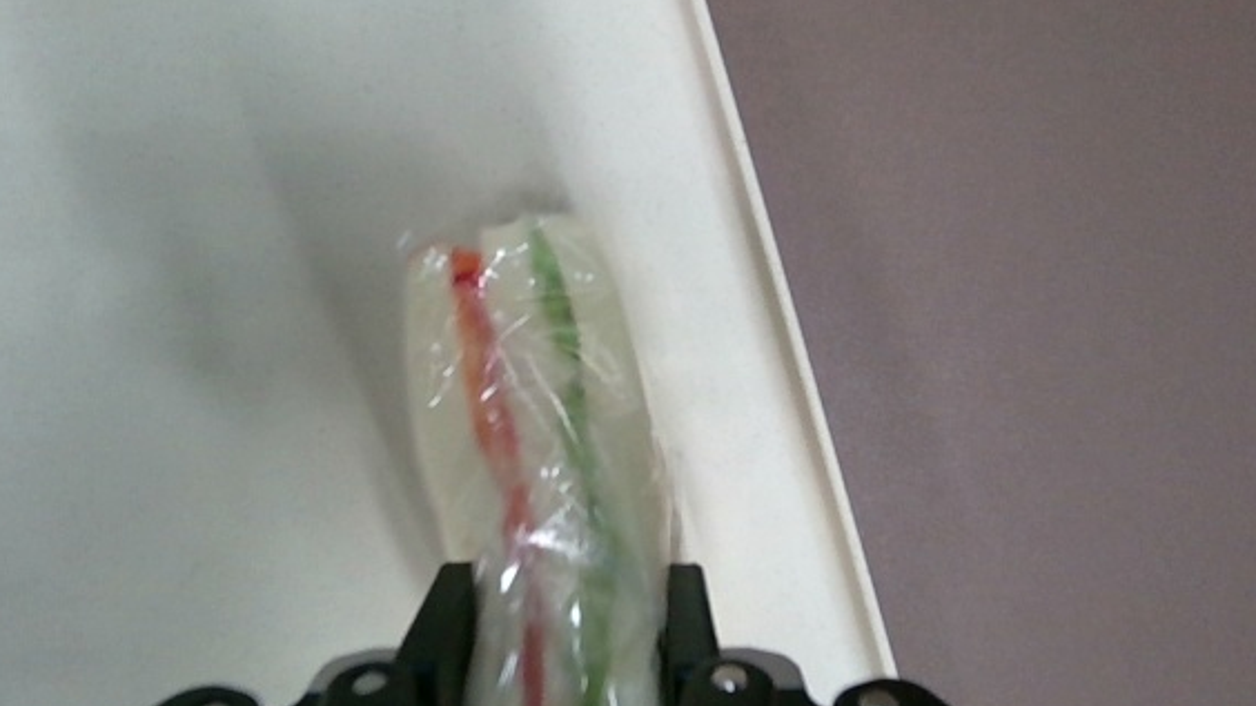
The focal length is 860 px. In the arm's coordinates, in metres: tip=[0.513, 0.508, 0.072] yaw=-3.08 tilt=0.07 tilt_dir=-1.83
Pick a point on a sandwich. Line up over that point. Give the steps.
Sandwich: at (537, 466)
Where the gripper would land: (577, 603)
Offset right in the picture ≈ -0.006 m
Offset up in the picture ≈ 0.025 m
Picture right, in the arm's axes = (cos(yaw), sin(yaw)) = (cos(-3.08), sin(-3.08)) = (-0.998, -0.062)
Picture up, in the arm's axes = (-sin(yaw), cos(yaw)) = (0.062, -0.998)
Move = offset right · picture right + offset up · picture up = -0.006 · (-0.998, -0.062) + 0.025 · (0.062, -0.998) = (0.008, -0.025) m
Goal = tip + move = (0.513, 0.508) + (0.008, -0.025) = (0.521, 0.483) m
Length of the move = √(0.008² + (-0.025)²) = 0.026 m
Lined up before the move (within 0.02 m)? 0.026 ≥ 0.02, so no
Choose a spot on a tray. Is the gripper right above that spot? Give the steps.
Tray: at (179, 174)
Where the gripper would land: (577, 603)
Offset right in the picture ≈ -0.105 m
Offset up in the picture ≈ 0.086 m
Picture right, in the arm's axes = (cos(yaw), sin(yaw)) = (cos(-3.08), sin(-3.08)) = (-0.998, -0.062)
Picture up, in the arm's axes = (-sin(yaw), cos(yaw)) = (0.062, -0.998)
Move = offset right · picture right + offset up · picture up = -0.105 · (-0.998, -0.062) + 0.086 · (0.062, -0.998) = (0.110, -0.079) m
Goal = tip + move = (0.513, 0.508) + (0.110, -0.079) = (0.623, 0.429) m
Length of the move = √(0.110² + (-0.079)²) = 0.135 m
Lined up (within 0.02 m)? 0.135 ≥ 0.02, so no
